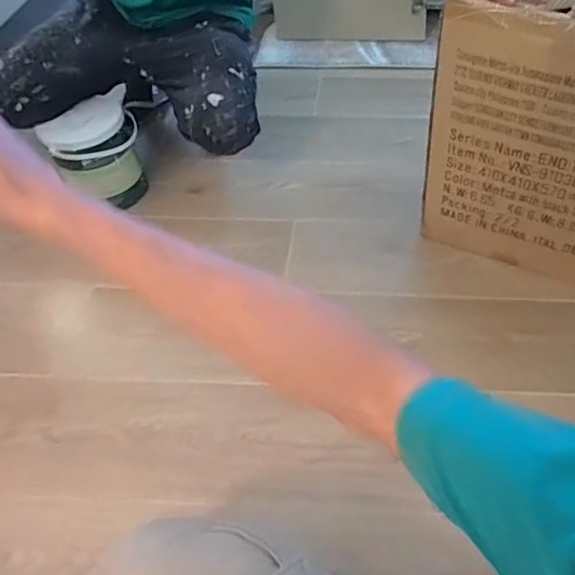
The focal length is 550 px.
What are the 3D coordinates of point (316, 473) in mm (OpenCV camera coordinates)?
(55, 296, 938)

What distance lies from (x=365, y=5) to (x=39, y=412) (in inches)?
58.96

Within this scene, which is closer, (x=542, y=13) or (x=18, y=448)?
(x=542, y=13)

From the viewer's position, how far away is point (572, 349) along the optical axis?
1028 millimetres

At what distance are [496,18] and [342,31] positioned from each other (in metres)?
1.176

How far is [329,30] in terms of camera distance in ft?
6.033

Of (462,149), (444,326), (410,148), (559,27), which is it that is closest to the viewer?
(559,27)

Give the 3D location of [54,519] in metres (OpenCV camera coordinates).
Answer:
(-0.359, 0.359, 0.989)

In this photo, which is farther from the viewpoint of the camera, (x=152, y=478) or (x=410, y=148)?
(x=410, y=148)

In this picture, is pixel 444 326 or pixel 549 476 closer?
pixel 549 476

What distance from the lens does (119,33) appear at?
49.06 inches

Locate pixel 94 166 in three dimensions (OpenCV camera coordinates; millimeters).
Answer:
(-420, -275, 1265)

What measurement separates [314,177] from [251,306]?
43.21 inches

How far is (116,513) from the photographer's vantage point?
974 millimetres

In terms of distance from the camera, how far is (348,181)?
1428 millimetres

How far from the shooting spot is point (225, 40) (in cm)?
113.2

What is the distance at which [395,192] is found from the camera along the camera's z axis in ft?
4.610

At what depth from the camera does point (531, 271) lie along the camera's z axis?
1.129 metres

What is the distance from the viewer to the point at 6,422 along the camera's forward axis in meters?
1.090

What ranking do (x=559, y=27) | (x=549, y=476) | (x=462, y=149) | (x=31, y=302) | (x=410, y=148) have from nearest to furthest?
1. (x=549, y=476)
2. (x=559, y=27)
3. (x=462, y=149)
4. (x=31, y=302)
5. (x=410, y=148)

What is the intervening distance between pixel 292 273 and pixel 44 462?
540 millimetres

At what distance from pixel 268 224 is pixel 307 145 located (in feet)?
0.764

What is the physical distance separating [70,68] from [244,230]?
0.539m
